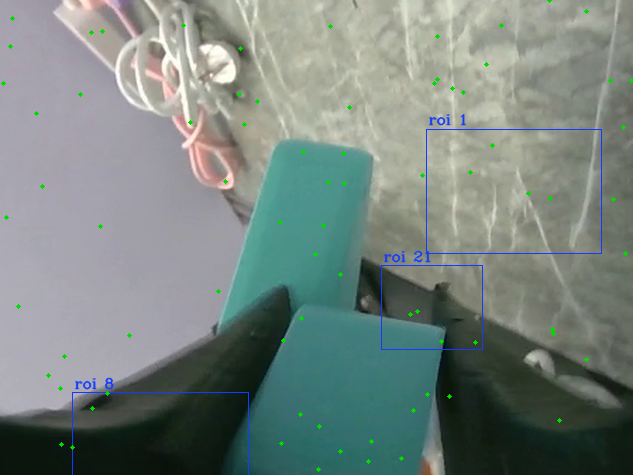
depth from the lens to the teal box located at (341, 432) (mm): 90
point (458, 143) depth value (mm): 289
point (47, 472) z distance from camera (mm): 48
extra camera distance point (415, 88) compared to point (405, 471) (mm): 204
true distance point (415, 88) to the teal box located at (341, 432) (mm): 233
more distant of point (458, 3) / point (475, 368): point (458, 3)
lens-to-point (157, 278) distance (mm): 852
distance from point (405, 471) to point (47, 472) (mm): 55
